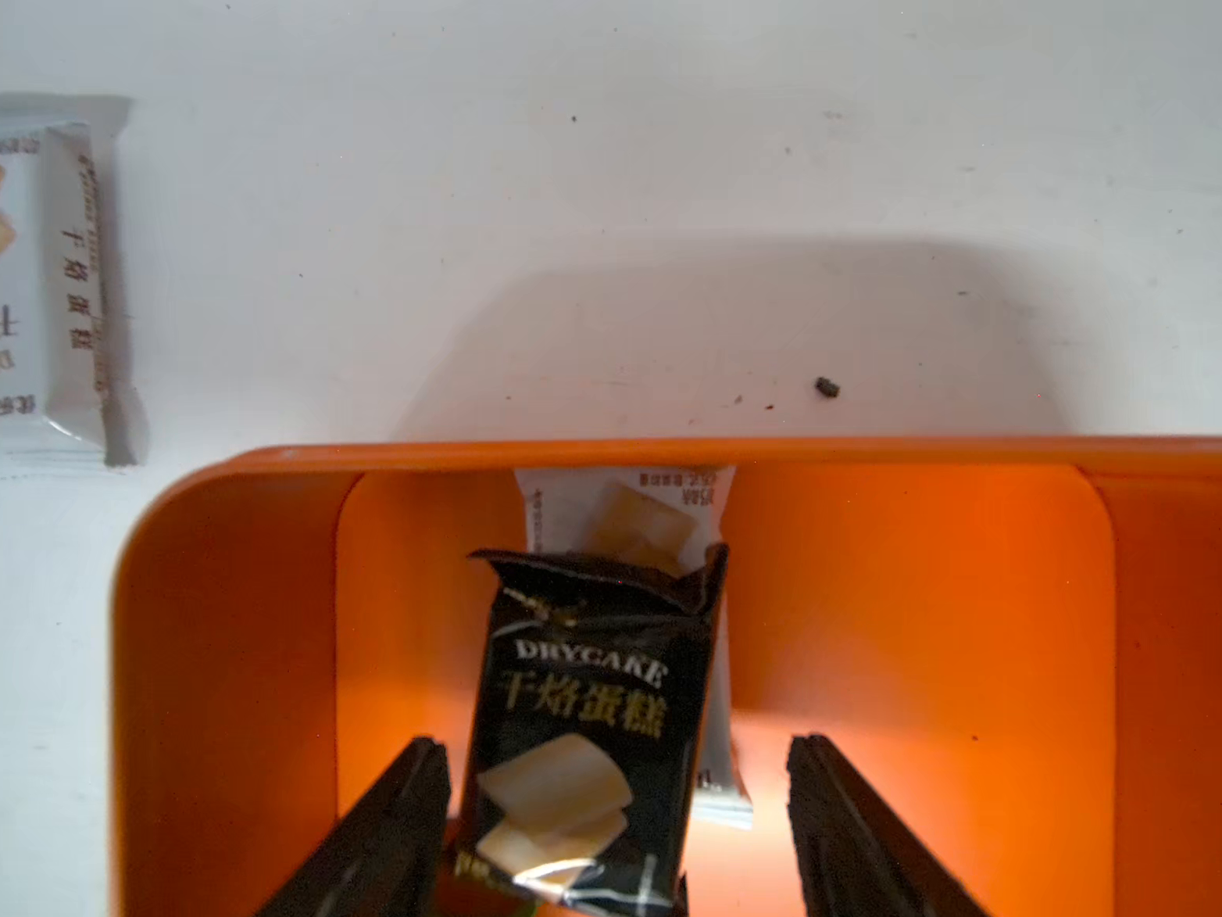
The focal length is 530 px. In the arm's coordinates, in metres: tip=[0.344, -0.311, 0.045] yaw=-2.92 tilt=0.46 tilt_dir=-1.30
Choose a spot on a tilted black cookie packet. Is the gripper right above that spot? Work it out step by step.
Tilted black cookie packet: pixel (592, 715)
Spot straight below the gripper: (621, 757)
Gap right in the image ≈ -0.006 m
Gap up in the image ≈ 0.006 m
Image right, in the arm's axes = (cos(yaw), sin(yaw)) = (cos(-2.92), sin(-2.92)) = (-0.976, -0.220)
Image up, in the arm's axes = (-sin(yaw), cos(yaw)) = (0.220, -0.976)
Move = gap right · image right + gap up · image up = -0.006 · (-0.976, -0.220) + 0.006 · (0.220, -0.976) = (0.007, -0.005) m
Goal = tip + move = (0.344, -0.311) + (0.007, -0.005) = (0.351, -0.316) m
Length of the move = √(0.007² + (-0.005)²) = 0.009 m
Lined up (within 0.02 m)? 0.009 < 0.02, so yes
